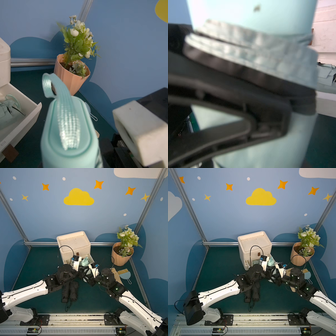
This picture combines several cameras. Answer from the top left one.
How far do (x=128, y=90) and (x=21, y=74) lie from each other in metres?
0.600

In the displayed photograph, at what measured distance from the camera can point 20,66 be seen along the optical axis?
1.657ft

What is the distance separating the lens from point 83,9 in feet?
1.973

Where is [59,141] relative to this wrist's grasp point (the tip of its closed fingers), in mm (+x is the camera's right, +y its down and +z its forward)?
(-8, -16, -23)

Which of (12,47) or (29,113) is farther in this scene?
(12,47)

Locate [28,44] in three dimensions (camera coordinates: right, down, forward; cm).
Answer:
(-30.4, -19.9, 49.6)

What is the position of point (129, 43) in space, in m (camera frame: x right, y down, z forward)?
(0.219, -0.186, 0.512)

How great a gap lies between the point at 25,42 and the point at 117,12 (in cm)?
49.0

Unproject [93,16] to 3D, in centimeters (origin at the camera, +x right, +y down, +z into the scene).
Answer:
(5.2, -36.9, 59.4)

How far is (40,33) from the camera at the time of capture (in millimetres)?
510

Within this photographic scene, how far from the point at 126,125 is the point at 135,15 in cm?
55.4

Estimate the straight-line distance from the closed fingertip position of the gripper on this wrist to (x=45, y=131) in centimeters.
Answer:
3.5

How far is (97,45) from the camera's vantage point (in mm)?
615

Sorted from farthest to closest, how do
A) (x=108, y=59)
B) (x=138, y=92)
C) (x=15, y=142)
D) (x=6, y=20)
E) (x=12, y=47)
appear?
(x=108, y=59)
(x=138, y=92)
(x=12, y=47)
(x=6, y=20)
(x=15, y=142)

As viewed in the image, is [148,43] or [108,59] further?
[108,59]

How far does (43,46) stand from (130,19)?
47.3 centimetres

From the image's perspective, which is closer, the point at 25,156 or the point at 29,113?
the point at 25,156

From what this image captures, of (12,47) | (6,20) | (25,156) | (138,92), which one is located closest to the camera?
(25,156)

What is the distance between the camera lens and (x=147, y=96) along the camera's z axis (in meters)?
0.083

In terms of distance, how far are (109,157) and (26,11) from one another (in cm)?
56.0

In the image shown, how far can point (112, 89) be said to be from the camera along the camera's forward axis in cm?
59.9

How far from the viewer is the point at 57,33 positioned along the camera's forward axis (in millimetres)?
585

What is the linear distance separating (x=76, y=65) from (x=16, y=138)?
382mm

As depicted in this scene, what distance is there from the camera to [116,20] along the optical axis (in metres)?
0.529

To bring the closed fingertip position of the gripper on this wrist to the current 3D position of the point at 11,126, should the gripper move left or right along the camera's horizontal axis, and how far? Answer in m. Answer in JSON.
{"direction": "left", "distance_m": 0.206}

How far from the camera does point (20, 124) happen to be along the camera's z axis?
209 mm

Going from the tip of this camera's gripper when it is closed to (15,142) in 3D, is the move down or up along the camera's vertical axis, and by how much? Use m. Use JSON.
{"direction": "down", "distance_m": 0.092}
